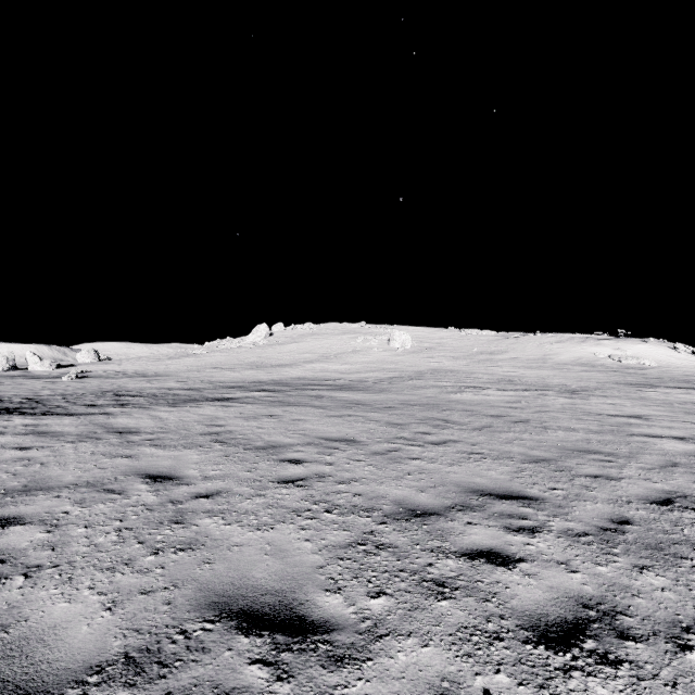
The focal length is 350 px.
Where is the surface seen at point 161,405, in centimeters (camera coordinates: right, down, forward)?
(-726, 226, 1355)

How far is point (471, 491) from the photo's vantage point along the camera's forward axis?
5.60m

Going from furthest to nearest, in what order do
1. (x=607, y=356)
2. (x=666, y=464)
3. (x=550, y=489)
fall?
(x=607, y=356), (x=666, y=464), (x=550, y=489)

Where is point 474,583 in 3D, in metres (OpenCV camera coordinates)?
(1.21, 2.25, 3.31)

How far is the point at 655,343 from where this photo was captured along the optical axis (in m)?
35.8

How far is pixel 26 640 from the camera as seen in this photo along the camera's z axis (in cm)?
256

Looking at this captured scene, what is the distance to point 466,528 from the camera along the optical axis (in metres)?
4.38

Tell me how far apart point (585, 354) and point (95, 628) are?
40.6 m

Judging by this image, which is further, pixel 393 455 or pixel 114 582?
pixel 393 455

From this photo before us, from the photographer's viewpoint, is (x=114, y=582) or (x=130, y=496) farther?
(x=130, y=496)

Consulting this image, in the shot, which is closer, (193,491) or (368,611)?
(368,611)

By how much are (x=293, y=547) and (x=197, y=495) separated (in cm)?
212

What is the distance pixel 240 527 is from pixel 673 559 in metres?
4.90

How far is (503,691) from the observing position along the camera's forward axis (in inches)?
88.5

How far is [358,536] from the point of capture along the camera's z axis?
4.12m

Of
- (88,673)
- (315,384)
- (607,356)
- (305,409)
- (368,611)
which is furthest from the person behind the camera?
(607,356)

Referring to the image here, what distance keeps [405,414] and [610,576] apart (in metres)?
8.78

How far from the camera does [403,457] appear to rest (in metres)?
7.32

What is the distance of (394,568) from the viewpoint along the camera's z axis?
3.52 m

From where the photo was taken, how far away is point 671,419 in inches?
476

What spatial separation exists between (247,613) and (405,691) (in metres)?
1.36

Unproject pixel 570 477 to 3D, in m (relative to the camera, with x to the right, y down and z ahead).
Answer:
(4.08, 2.37, 6.36)

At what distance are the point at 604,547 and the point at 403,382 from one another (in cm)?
1842
